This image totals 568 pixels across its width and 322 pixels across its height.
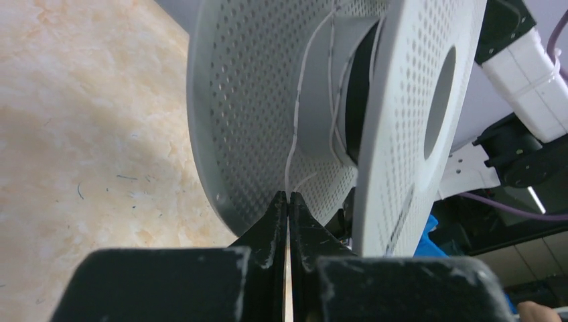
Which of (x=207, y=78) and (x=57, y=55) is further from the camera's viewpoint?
(x=57, y=55)

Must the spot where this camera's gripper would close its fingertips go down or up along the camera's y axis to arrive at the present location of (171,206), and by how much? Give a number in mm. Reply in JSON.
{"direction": "down", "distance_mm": 41}

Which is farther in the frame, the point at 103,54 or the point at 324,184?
the point at 103,54

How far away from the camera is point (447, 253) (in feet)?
12.770

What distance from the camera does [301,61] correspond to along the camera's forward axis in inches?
5.60

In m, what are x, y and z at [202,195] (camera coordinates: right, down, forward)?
(-0.130, 0.052, 0.436)

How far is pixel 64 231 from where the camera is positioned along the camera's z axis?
0.284m

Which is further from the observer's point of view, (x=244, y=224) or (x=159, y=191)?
(x=159, y=191)

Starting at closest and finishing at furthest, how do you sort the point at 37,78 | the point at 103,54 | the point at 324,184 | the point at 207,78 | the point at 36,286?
the point at 207,78, the point at 324,184, the point at 36,286, the point at 37,78, the point at 103,54

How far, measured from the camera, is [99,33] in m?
0.429

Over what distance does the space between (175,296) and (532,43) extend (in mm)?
401

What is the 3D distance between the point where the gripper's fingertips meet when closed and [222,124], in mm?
54

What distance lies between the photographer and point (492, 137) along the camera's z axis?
0.445 metres

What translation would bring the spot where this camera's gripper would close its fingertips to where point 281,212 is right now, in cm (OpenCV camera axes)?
(-0.3, 0.1, -3.3)

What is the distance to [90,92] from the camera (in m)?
0.373

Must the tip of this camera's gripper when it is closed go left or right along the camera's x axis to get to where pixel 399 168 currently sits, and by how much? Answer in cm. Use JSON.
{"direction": "right", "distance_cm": 4.3}

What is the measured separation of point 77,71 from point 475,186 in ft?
1.973

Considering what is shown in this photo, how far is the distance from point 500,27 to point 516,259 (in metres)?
5.217

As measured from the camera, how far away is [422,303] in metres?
0.031

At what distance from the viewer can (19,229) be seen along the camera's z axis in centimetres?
25.9

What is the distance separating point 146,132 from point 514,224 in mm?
5555

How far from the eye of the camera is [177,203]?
1.299 feet

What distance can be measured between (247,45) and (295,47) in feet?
0.098

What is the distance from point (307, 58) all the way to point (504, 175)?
0.424 m

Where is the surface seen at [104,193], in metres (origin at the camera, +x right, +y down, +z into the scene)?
(-0.212, 0.037, 0.329)

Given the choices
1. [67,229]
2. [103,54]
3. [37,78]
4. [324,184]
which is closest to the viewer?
[324,184]

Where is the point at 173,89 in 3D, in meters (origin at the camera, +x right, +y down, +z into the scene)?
(-0.197, -0.122, 0.492)
